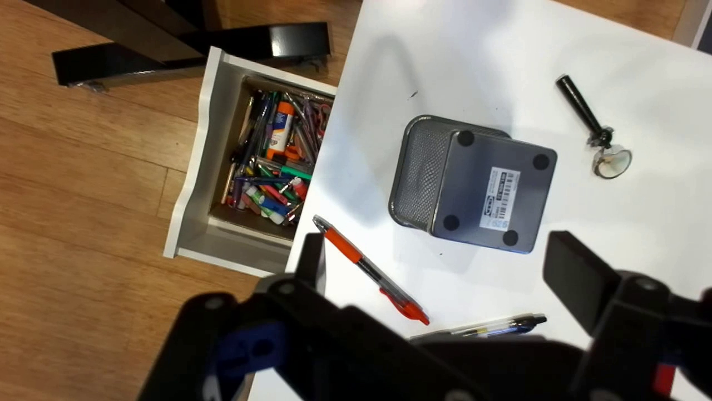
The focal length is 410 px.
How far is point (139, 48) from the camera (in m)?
0.77
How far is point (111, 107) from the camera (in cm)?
109.3
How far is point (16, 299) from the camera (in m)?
1.16
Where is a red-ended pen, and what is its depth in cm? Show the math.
Pixel: (406, 305)
Edges: (316, 215), (426, 325)
Apparent size = √((426 − 316)² + (325 − 215)²) = 156 px
Actual size ≈ 14.3 cm
Depth = focal length × actual size ÷ apparent size = 410 × 14.3 ÷ 156 = 37.6 cm
